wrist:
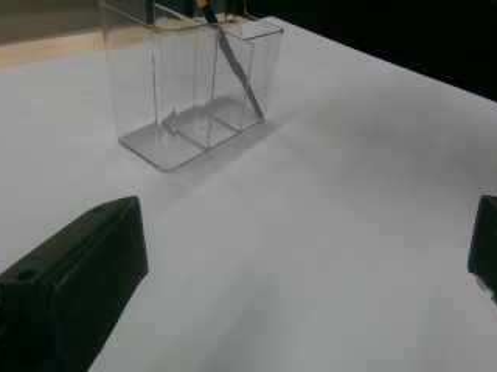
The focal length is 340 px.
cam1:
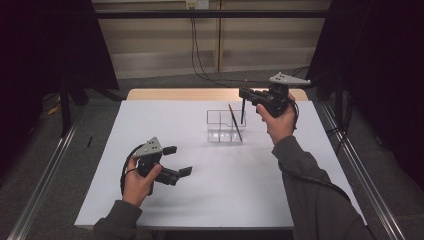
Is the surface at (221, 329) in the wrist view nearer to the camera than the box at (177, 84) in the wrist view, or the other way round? The surface at (221, 329) in the wrist view
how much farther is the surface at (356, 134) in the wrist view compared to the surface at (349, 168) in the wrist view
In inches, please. 1.8 in
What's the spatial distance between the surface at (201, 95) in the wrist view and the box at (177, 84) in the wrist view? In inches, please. 1.0 in
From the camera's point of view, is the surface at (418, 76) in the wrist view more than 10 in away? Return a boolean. True
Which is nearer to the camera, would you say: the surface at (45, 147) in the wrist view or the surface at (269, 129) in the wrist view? The surface at (45, 147) in the wrist view
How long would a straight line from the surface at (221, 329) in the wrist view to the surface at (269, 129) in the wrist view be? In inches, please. 7.7 in
